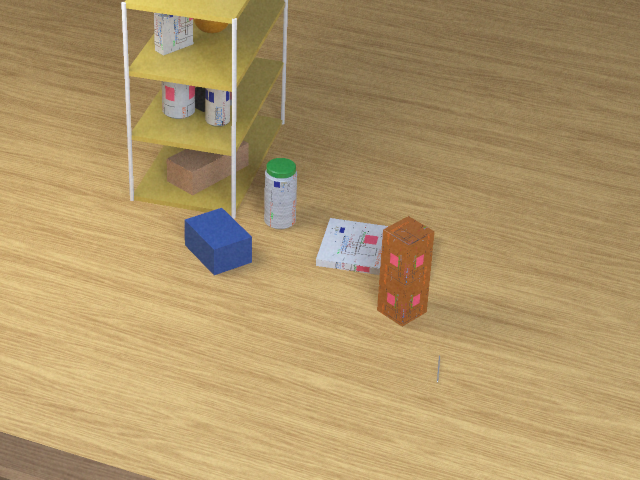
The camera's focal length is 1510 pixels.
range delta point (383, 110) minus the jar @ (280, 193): 0.5 meters
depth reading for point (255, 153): 3.5 meters
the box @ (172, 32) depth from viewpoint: 3.2 meters
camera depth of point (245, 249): 3.1 meters
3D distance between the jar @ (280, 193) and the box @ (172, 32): 0.4 meters
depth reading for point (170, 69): 3.2 meters
